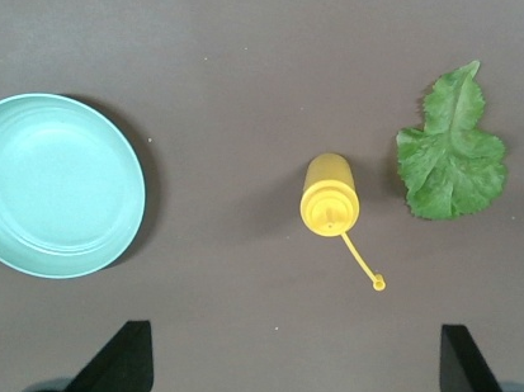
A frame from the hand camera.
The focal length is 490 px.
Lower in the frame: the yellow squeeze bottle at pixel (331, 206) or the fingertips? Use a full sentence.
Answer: In the frame, the fingertips appear lower than the yellow squeeze bottle at pixel (331, 206).
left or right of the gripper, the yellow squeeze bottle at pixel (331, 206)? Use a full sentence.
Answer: To bring the tool in line with the yellow squeeze bottle at pixel (331, 206), nudge it right.
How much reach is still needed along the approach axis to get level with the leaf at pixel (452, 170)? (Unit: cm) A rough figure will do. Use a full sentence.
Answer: The forward offset of the leaf at pixel (452, 170) from the gripper's fingertips along the tool axis is 36 centimetres.
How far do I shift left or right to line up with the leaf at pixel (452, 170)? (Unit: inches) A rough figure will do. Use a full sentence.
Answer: Relative to the jaws, the side-to-side position of the leaf at pixel (452, 170) is 6 inches right.
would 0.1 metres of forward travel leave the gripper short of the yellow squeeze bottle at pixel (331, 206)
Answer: Yes.
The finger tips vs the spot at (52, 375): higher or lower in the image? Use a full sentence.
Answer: The finger tips are higher in the image.
